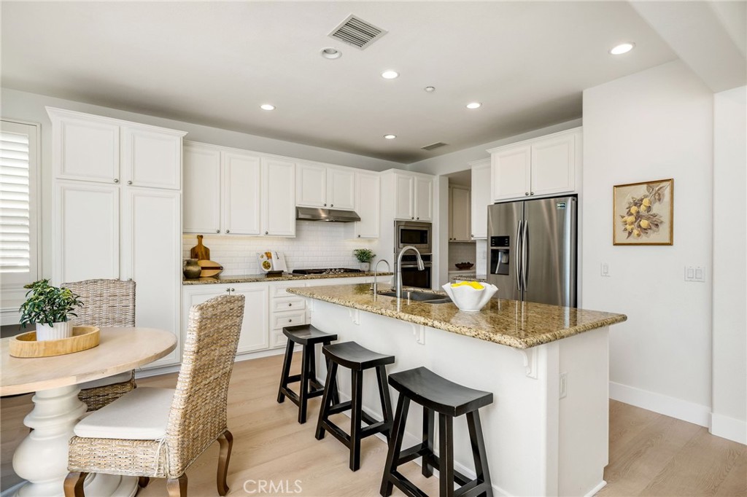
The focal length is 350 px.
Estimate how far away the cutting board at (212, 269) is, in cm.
405.9
